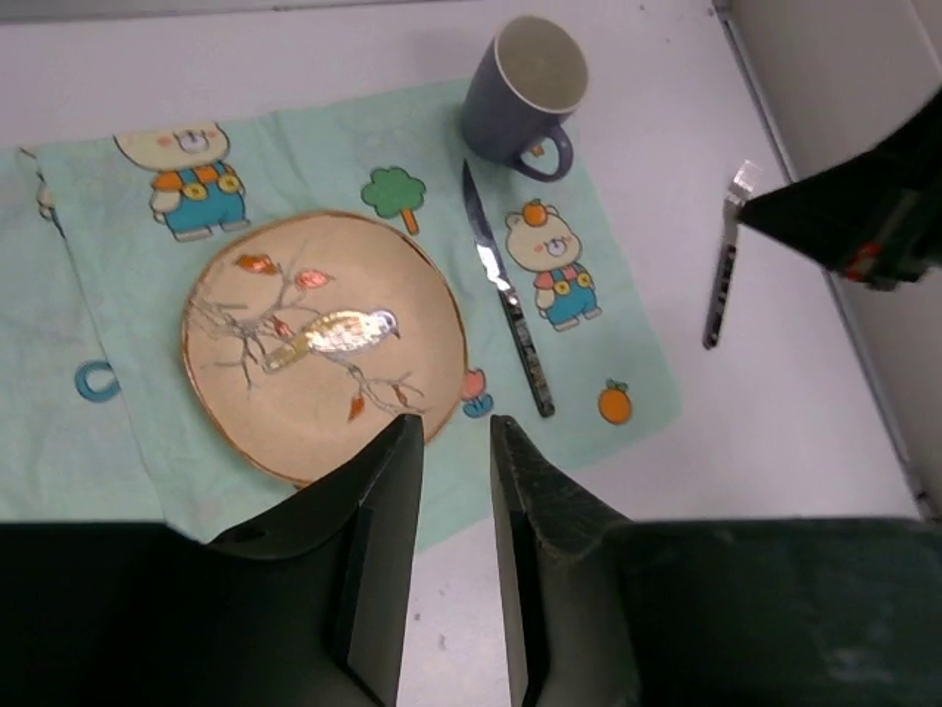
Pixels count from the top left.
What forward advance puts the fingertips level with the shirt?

not in the image

Does this frame include the plate? (yes/no)

yes

